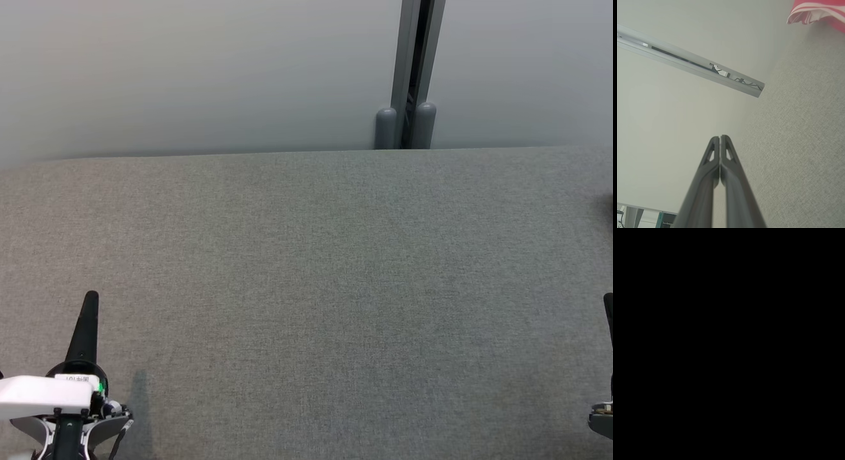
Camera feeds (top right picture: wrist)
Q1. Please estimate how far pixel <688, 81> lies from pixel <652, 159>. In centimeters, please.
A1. 48.1 centimeters

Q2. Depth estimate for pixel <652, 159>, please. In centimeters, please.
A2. 80.0 centimeters

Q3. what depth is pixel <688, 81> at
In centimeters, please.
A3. 67.1 centimeters

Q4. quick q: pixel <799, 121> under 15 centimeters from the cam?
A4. No

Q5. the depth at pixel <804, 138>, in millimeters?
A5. 210 millimeters

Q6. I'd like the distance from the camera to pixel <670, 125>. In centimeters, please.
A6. 73.8 centimeters

